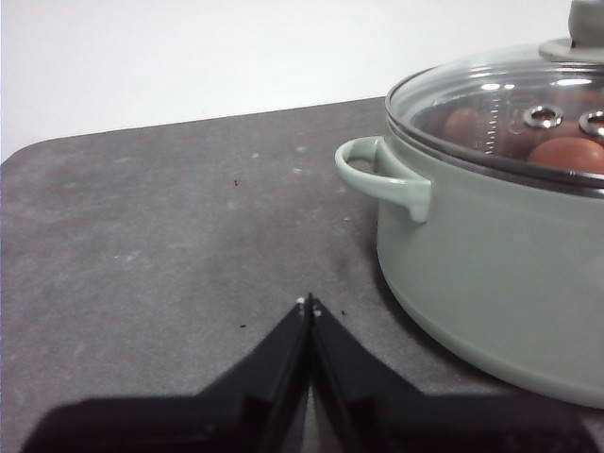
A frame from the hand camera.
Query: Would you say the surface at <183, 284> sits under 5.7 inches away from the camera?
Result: No.
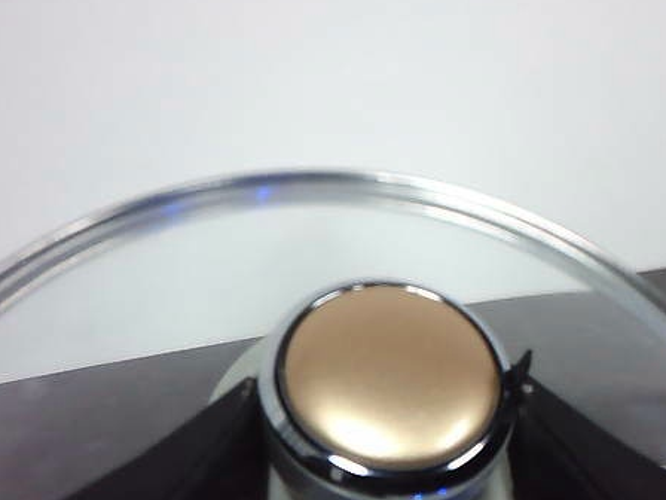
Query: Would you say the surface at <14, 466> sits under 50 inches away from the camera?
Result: Yes.
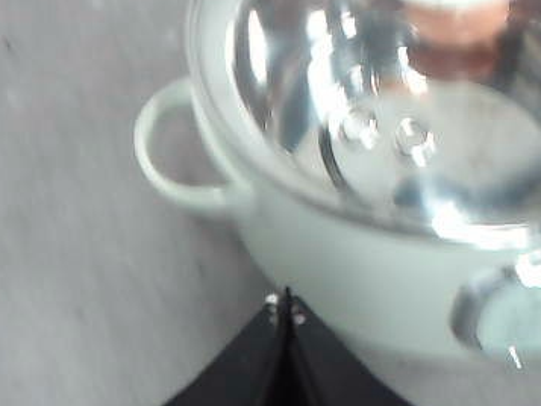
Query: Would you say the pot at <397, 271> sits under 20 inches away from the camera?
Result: Yes.
